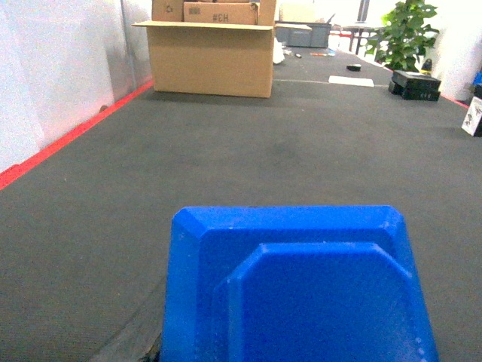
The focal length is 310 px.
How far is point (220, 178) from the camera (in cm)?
63.1
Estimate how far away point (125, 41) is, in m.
1.153
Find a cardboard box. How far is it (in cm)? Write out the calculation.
Pixel: (221, 13)
Edge pixels: (184, 12), (257, 14)
Size in the image = √((257 - 184)² + (14 - 12)²) = 73 px
Actual size ≈ 26.3 cm
Distance = focal length · actual size / size in the image = 310 · 26.3 / 73 = 111.7 cm
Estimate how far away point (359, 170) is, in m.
0.679
